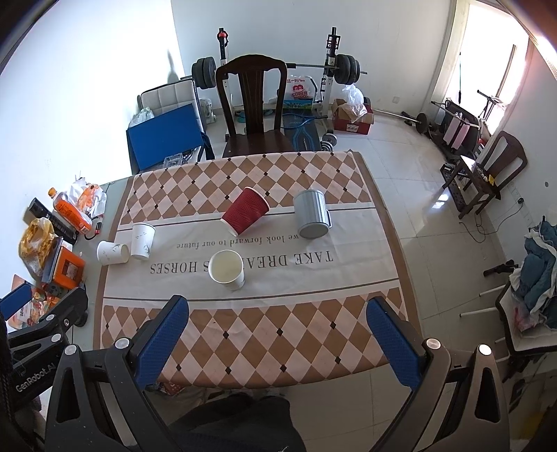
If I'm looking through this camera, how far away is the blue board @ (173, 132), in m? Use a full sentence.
The blue board @ (173, 132) has a depth from the camera of 1.100 metres.
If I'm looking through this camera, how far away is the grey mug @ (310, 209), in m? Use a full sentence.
The grey mug @ (310, 209) has a depth from the camera of 0.514 metres.
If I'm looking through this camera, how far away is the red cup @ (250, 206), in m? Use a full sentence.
The red cup @ (250, 206) has a depth from the camera of 0.529 metres.
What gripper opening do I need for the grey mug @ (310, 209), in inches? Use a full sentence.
The width across the grey mug @ (310, 209) works out to 3.2 inches.
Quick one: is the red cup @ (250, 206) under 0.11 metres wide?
Yes.
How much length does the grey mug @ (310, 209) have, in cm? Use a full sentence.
The longest visible dimension of the grey mug @ (310, 209) is 12.5 centimetres.
